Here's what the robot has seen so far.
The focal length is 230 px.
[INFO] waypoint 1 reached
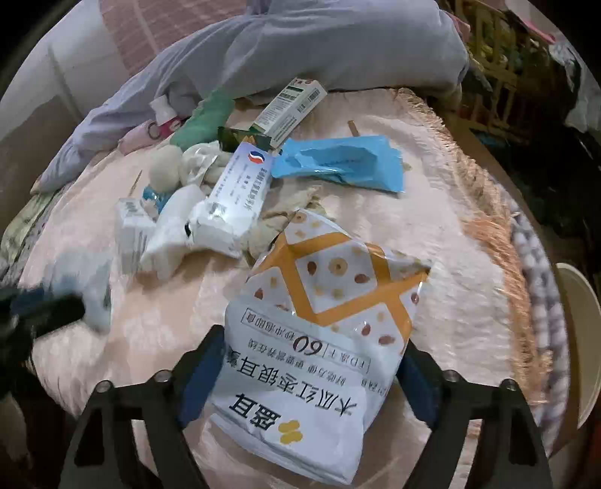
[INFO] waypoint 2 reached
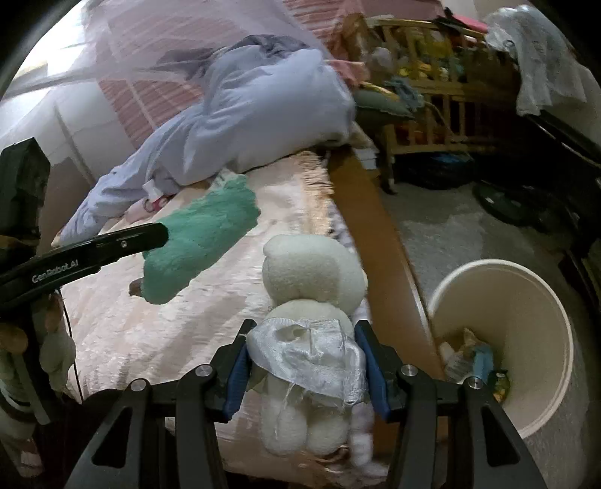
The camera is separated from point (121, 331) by 11.6 inches.
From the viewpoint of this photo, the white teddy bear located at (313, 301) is 4.4 inches away.
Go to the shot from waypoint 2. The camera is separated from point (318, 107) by 12.7 inches.
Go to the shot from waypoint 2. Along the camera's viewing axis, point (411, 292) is 7.8 inches out.
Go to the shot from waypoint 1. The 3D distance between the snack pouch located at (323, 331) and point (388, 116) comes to 10.3 inches.
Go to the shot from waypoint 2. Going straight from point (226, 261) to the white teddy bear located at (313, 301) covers 9.0 inches.
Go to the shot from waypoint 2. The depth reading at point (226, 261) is 12.2 inches.
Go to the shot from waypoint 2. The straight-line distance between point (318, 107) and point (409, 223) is 27.1 inches.
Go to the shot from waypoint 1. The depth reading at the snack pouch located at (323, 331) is 3.5 inches.
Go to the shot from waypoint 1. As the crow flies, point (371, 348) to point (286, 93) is 11.8 inches.
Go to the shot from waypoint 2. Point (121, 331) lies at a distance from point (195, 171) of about 14.2 inches.
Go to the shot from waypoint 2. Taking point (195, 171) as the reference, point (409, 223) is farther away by 16.7 inches.
